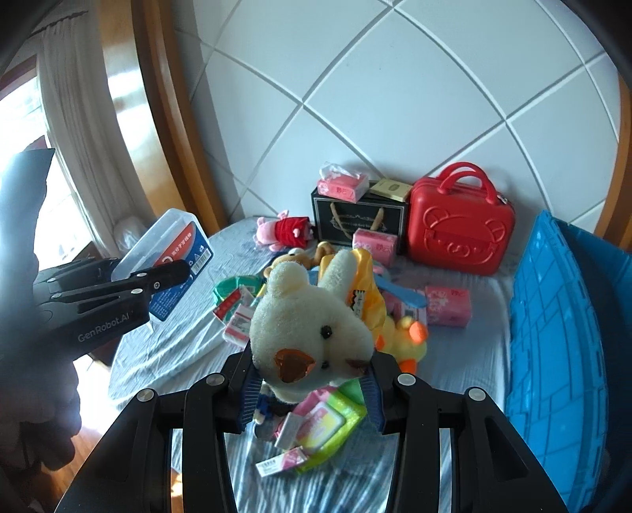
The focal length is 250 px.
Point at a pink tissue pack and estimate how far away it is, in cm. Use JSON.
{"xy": [380, 244], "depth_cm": 64.8}
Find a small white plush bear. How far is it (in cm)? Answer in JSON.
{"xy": [308, 341], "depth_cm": 8.9}
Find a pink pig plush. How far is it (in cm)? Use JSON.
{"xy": [292, 232], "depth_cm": 74.4}
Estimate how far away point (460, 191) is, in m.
0.52
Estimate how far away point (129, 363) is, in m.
0.51
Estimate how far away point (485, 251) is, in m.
0.54
